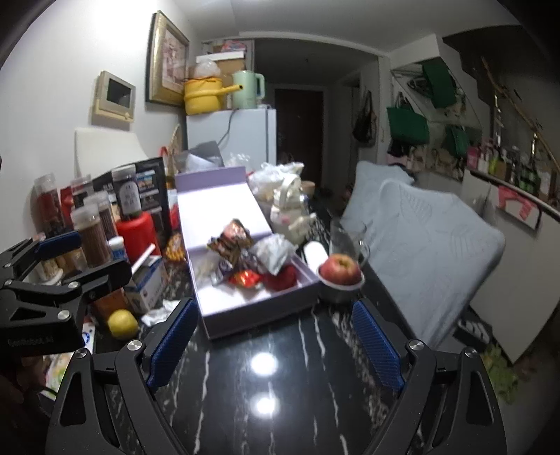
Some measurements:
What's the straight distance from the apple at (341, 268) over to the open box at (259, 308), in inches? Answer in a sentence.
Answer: From the apple at (341, 268) to the open box at (259, 308) it is 6.4 inches.
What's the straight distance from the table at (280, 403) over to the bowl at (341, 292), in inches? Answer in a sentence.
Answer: From the table at (280, 403) to the bowl at (341, 292) it is 8.7 inches.
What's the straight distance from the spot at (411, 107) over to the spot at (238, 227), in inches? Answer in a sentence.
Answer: From the spot at (411, 107) to the spot at (238, 227) it is 86.1 inches.
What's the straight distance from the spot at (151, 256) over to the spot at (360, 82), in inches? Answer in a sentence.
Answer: From the spot at (151, 256) to the spot at (360, 82) it is 110.2 inches.
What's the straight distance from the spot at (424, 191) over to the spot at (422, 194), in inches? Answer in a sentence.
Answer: From the spot at (424, 191) to the spot at (422, 194) it is 0.6 inches.
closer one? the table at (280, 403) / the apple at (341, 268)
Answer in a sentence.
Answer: Comparing the table at (280, 403) and the apple at (341, 268), the smaller distance from the camera belongs to the table.
